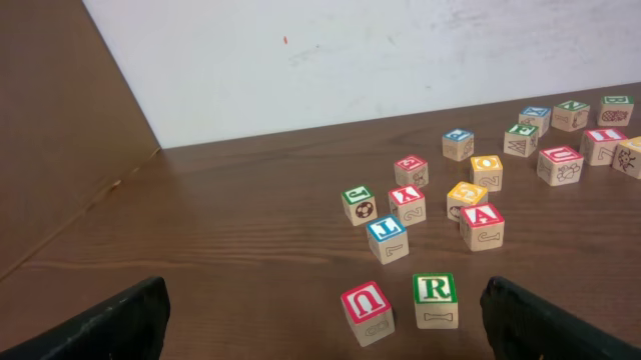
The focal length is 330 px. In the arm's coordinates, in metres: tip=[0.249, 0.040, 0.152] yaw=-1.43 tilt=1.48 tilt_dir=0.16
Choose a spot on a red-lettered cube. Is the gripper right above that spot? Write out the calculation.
Red-lettered cube: at (366, 305)
Spot straight below the gripper: below the image
Gap right in the image ≈ 0.005 m
Gap up in the image ≈ 0.094 m
Image right, in the arm's axes = (cos(yaw), sin(yaw)) = (cos(-1.43), sin(-1.43)) = (0.140, -0.990)
Image up, in the arm's axes = (-sin(yaw), cos(yaw)) = (0.990, 0.140)
Move = gap right · image right + gap up · image up = 0.005 · (0.140, -0.990) + 0.094 · (0.990, 0.140) = (0.094, 0.008) m
Target = tip + move = (0.249, 0.040) + (0.094, 0.008) = (0.343, 0.048) m
Length of the move = √(0.094² + 0.008²) = 0.094 m
Lined up (within 0.02 m)? 0.094 ≥ 0.02, so no
